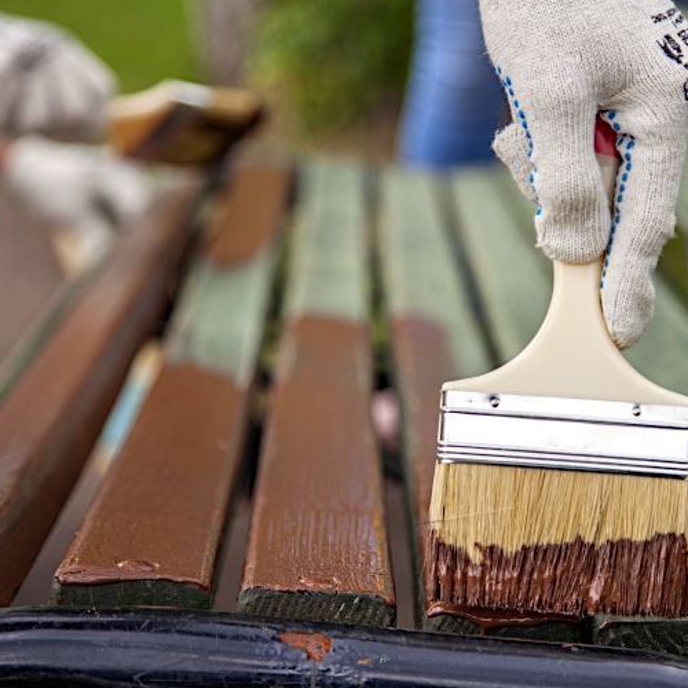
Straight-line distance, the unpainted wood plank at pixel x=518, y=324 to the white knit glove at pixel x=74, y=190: 56.9 cm.
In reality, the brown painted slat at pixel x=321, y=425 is 5.2 cm wide.
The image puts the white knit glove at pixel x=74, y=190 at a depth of 140.6 cm.
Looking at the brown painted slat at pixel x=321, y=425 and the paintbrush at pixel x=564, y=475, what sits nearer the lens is the paintbrush.
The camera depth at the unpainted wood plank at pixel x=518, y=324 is 98.1 cm.
